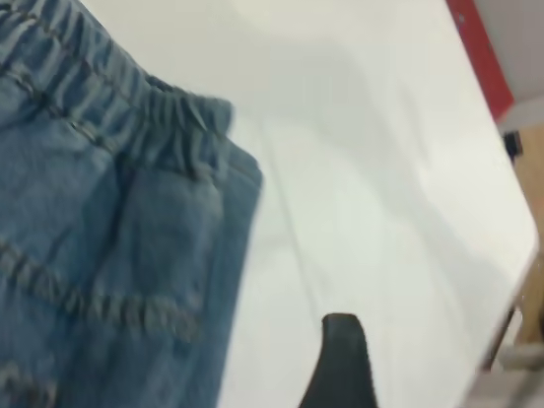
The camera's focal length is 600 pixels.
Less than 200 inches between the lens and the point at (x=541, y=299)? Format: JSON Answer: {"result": true}
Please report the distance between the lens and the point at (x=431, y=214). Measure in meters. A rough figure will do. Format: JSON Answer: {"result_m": 0.56}
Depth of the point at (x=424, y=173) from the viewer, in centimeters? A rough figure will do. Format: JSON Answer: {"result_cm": 56}
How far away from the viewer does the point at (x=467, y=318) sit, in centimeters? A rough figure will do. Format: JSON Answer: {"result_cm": 56}
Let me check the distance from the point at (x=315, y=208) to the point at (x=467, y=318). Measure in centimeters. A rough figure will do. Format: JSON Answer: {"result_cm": 22}
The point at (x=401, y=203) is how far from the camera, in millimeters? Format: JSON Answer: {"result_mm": 526}
